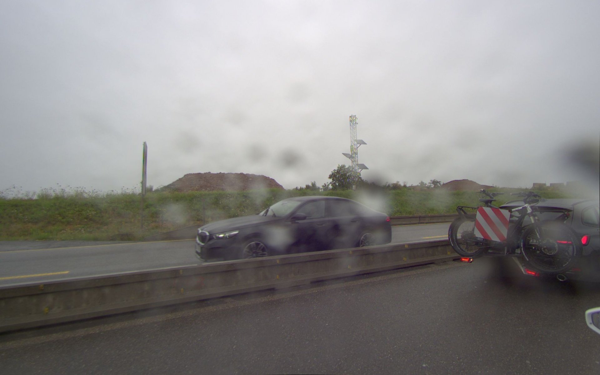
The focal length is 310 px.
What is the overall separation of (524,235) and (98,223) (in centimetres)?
1776

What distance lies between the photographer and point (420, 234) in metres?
5.10

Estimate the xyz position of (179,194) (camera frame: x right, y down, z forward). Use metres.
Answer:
(-8.05, 0.32, 20.21)

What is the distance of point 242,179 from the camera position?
33.6 m

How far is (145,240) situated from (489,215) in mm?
10065

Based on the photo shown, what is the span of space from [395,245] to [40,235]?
1330 cm

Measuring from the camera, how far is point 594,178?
57360mm

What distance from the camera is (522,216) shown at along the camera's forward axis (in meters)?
4.48

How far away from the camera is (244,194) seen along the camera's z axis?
862 inches

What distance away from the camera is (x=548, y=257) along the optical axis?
426 cm

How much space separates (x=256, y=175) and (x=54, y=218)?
2127 cm

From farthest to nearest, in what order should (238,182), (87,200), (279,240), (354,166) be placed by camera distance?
1. (354,166)
2. (238,182)
3. (87,200)
4. (279,240)

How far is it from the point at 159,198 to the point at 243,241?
14.3 m

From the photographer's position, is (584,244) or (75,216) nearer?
(584,244)

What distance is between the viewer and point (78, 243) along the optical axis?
9514 millimetres

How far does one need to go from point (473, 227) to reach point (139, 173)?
11.4m

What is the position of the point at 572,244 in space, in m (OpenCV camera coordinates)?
(3.78, 0.73, 4.31)

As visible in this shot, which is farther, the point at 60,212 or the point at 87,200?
the point at 87,200

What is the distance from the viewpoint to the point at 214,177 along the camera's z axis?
32341mm

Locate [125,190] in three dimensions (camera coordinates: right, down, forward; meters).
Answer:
(-12.12, 0.06, 21.13)

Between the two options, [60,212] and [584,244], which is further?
[60,212]

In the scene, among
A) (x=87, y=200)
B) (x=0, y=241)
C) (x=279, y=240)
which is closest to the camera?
(x=279, y=240)

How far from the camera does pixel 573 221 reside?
422 cm
